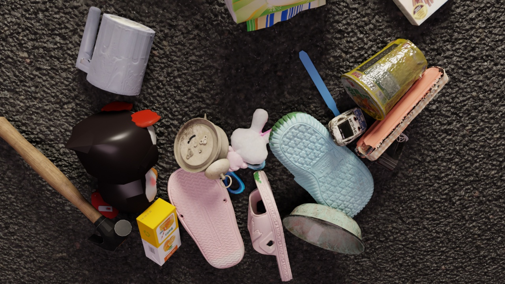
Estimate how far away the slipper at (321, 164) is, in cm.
65.0
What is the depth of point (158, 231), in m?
0.659
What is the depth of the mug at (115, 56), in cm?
57.6
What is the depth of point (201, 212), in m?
0.666
